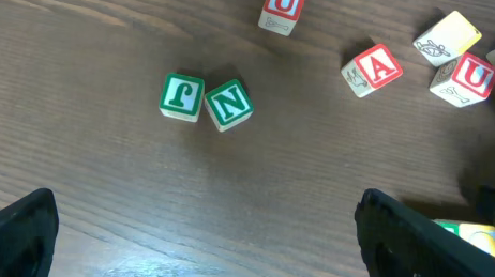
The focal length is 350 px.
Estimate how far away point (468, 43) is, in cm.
27.9
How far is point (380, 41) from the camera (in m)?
0.313
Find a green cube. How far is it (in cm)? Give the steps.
Location: (228, 103)
Edge pixels: (219, 86), (238, 124)
Apparent size = √((238 - 219)² + (124 - 86)²) = 42 px
Physical size ≈ 3.2 cm
Distance = focal length · physical size / apparent size = 350 · 3.2 / 42 = 26.7 cm
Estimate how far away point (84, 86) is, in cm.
30.4
